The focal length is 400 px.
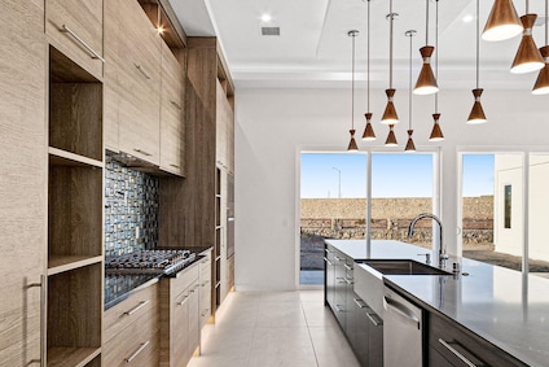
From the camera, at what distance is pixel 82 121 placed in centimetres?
175

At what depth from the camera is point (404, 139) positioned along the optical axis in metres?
6.32

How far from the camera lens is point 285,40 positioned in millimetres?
5113

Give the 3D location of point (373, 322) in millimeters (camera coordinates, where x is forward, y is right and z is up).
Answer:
(2616, 655, -917)

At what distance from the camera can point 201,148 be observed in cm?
427

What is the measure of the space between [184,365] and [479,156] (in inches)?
217

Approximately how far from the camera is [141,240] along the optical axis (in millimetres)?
3709

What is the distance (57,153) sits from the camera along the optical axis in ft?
4.64

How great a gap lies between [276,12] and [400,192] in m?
3.42

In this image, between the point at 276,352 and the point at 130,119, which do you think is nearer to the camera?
the point at 130,119

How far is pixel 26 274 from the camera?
47.2 inches

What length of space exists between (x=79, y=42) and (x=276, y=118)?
480 cm

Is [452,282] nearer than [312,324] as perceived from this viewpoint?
Yes

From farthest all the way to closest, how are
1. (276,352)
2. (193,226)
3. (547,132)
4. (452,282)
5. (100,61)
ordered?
(547,132) > (193,226) > (276,352) > (452,282) > (100,61)

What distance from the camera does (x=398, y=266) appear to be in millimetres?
3264

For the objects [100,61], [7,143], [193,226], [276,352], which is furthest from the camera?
[193,226]

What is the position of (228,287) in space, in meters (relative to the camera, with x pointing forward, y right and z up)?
(5.49, -0.63, -1.43)

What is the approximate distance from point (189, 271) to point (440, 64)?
4817 millimetres

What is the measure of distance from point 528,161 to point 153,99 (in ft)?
19.3

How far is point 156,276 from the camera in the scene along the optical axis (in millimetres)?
2393

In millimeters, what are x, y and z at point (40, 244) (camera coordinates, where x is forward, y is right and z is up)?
(1281, -738, -194)

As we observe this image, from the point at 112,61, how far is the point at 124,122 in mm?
366

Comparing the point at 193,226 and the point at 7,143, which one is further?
the point at 193,226
